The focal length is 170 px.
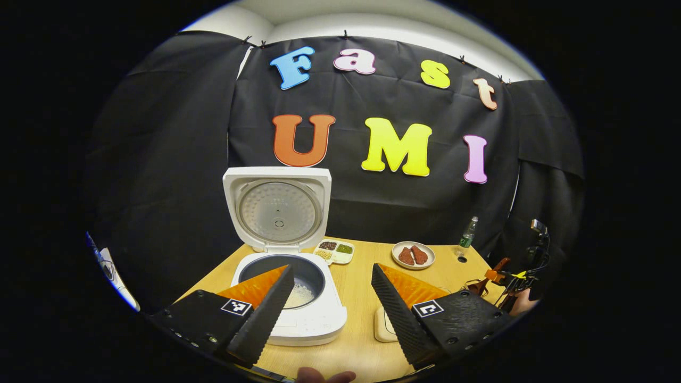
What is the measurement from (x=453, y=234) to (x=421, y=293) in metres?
0.917

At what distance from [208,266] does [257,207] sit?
75.2 centimetres

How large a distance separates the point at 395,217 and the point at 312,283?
56.4 cm

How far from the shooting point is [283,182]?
0.322m

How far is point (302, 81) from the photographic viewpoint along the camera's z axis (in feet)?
2.201

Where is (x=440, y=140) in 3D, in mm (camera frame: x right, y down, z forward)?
(490, -295, 683)

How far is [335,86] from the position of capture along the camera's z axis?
2.220 feet

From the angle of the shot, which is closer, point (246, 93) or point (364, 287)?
point (364, 287)

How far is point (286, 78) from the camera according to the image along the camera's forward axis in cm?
66.3

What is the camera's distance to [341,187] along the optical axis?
79.7cm

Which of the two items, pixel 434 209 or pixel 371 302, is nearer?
pixel 371 302

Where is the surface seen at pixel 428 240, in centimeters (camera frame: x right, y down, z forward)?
(48.2, 28.9, 80.3)

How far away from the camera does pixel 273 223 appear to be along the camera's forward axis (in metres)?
0.373

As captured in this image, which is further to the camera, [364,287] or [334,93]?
[334,93]

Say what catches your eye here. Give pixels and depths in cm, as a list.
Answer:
- rice cooker (294, 298): 33.5 cm
- plate (413, 255): 59.9 cm

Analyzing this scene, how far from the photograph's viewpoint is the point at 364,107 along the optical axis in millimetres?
695

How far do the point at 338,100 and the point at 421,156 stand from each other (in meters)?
0.495

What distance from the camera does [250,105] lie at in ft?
2.267
